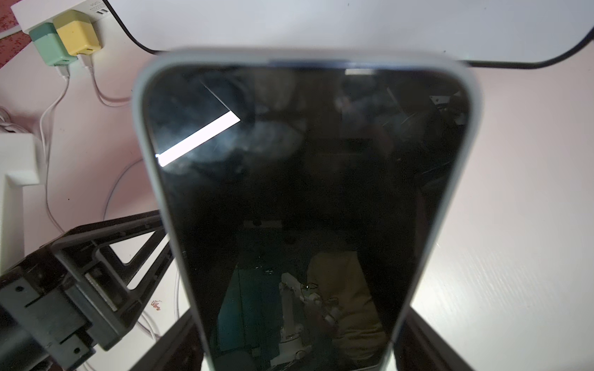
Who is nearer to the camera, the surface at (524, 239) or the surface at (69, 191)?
the surface at (524, 239)
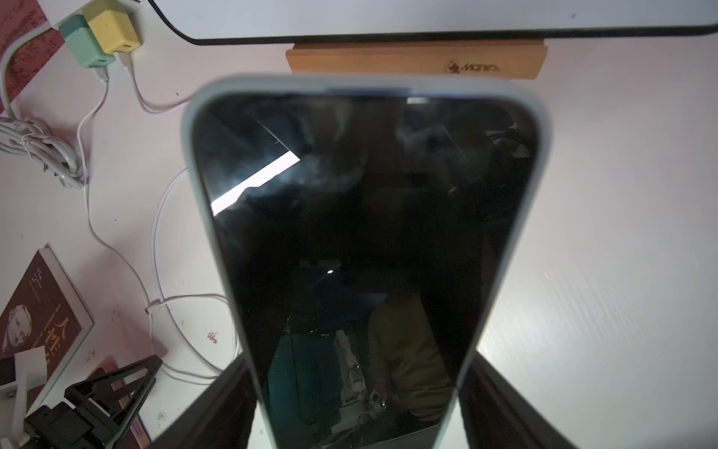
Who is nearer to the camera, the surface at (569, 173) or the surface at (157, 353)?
the surface at (569, 173)
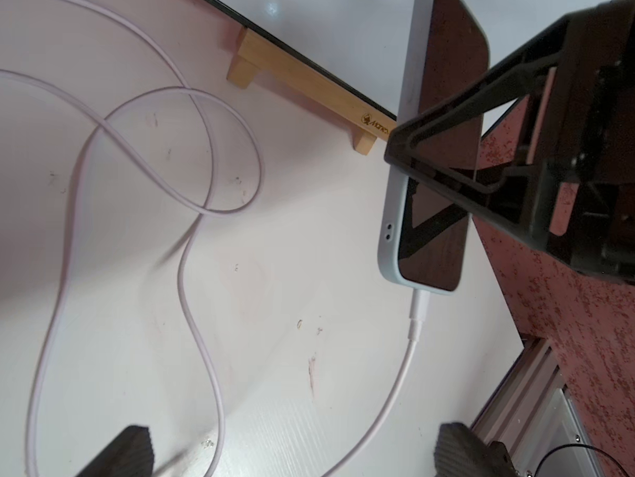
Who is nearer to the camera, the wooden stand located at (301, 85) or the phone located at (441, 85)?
the phone
